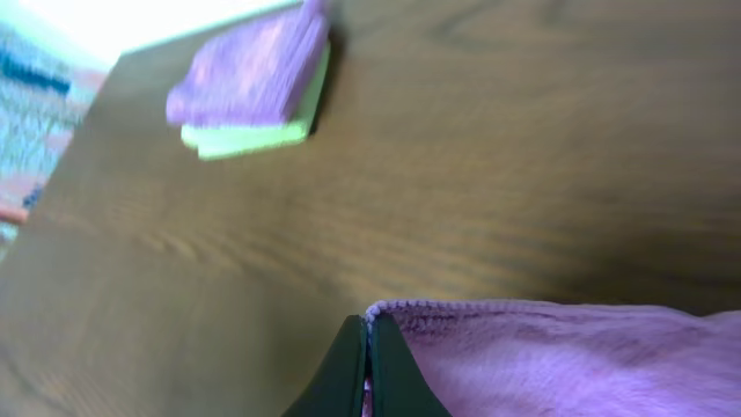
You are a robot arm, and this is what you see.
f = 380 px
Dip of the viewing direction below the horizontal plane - 53°
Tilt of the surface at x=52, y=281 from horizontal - 0°
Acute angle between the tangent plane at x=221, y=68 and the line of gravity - 82°
